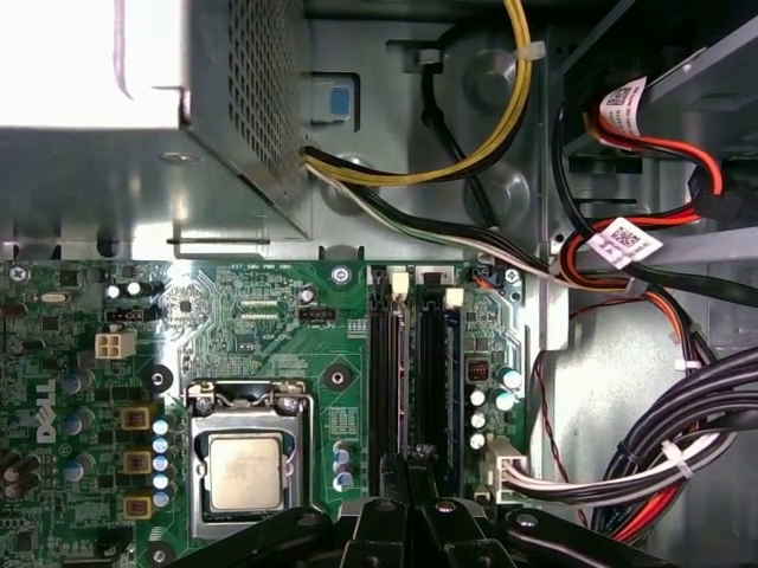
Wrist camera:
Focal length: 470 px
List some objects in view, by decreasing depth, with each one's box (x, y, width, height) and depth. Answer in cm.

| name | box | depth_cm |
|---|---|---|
| green motherboard | [0, 260, 527, 308] | 19.0 |
| black cable bundle | [591, 348, 167, 184] | 14.8 |

